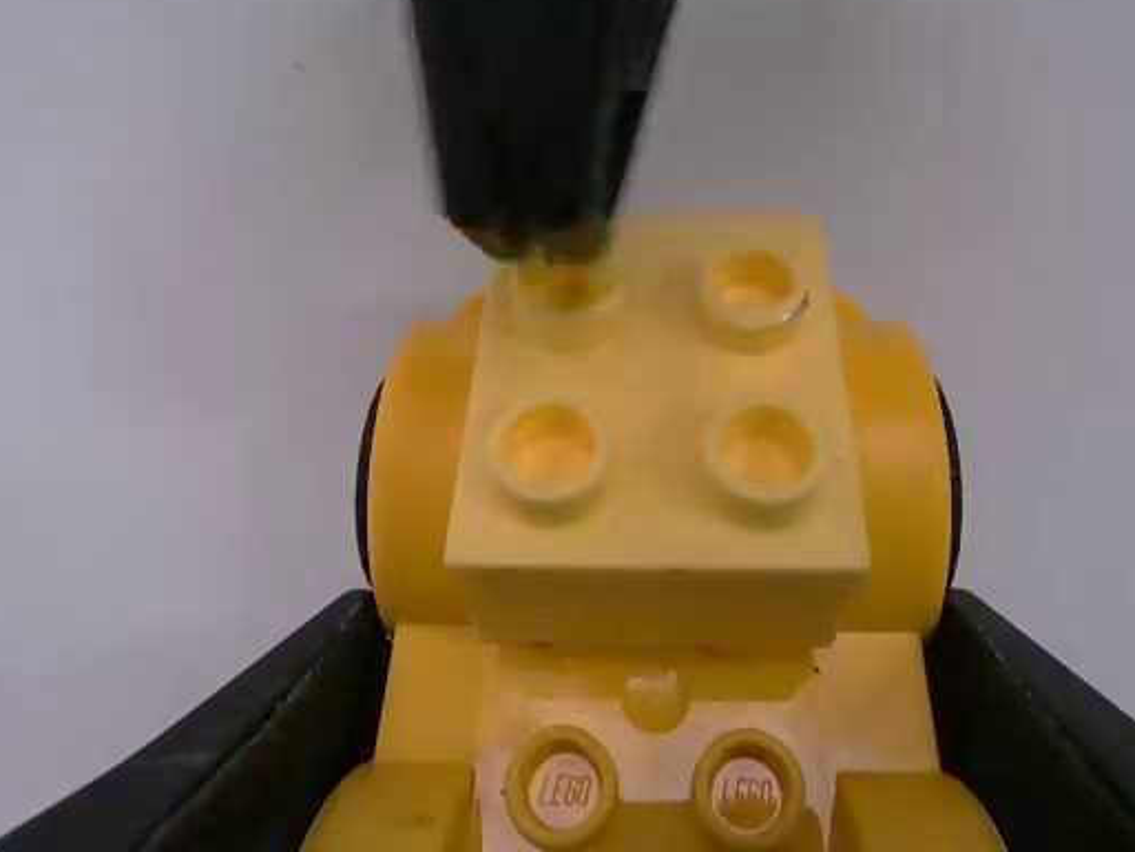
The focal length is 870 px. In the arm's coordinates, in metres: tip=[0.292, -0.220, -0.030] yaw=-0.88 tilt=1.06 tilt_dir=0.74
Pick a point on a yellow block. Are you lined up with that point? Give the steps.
Yellow block: pixel (655, 496)
Going straight down, the gripper lands at: (647, 642)
Gap right in the image ≈ 0.004 m
Gap up in the image ≈ 0.002 m
Image right, in the arm's axes = (cos(yaw), sin(yaw)) = (cos(-0.88), sin(-0.88)) = (0.637, -0.771)
Image up, in the arm's axes = (-sin(yaw), cos(yaw)) = (0.771, 0.637)
Move = gap right × image right + gap up × image up = 0.004 × (0.637, -0.771) + 0.002 × (0.771, 0.637) = (0.004, -0.002) m
Target = tip + move = (0.292, -0.220) + (0.004, -0.002) = (0.296, -0.222) m
Length of the move = √(0.004² + (-0.002)²) = 0.004 m
Lined up (within 0.02 m)? 0.004 < 0.02, so yes
